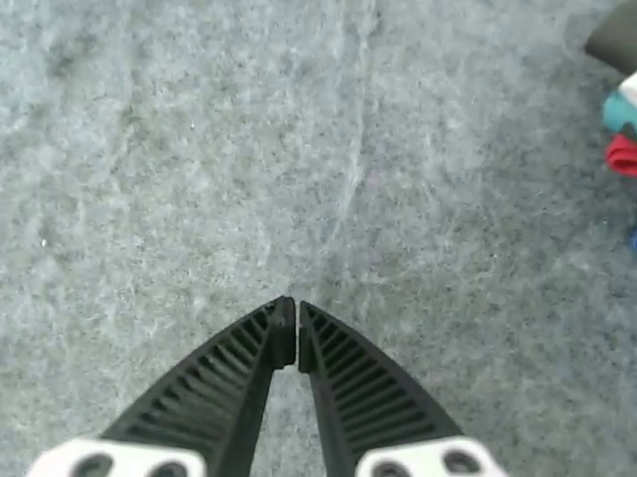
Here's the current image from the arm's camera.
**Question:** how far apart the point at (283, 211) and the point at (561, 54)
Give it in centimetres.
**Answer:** 11.6 cm

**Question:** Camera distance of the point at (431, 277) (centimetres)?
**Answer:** 16.4 cm

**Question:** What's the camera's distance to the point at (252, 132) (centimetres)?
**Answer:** 17.7 cm

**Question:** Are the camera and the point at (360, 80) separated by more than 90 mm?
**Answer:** yes

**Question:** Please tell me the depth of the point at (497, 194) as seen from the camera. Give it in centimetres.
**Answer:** 16.4 cm

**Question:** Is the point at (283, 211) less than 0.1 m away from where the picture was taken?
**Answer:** no

